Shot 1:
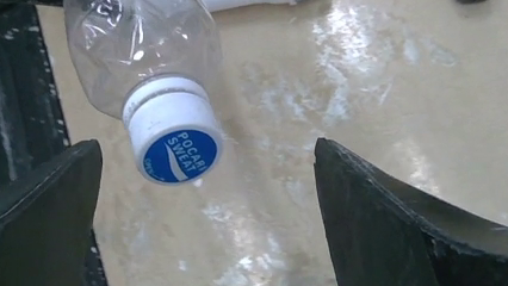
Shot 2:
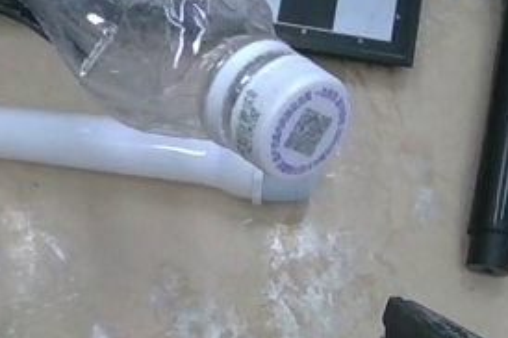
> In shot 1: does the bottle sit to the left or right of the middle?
left
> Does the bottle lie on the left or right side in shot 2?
left
